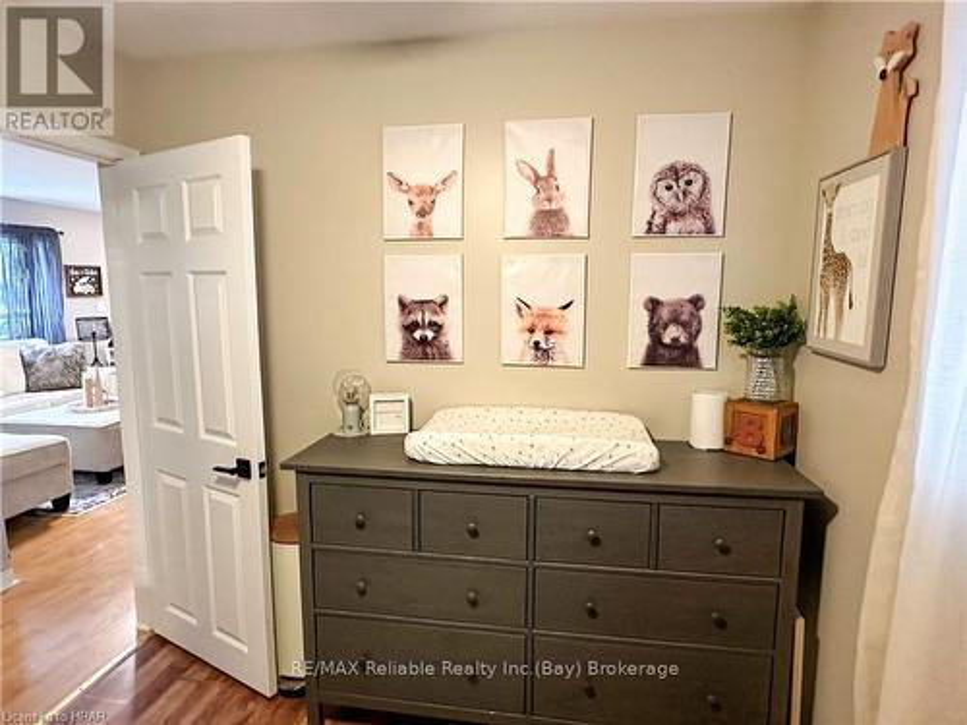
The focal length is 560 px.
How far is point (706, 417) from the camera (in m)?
1.881
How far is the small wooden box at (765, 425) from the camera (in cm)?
181.0
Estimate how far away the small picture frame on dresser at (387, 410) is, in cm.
213.5
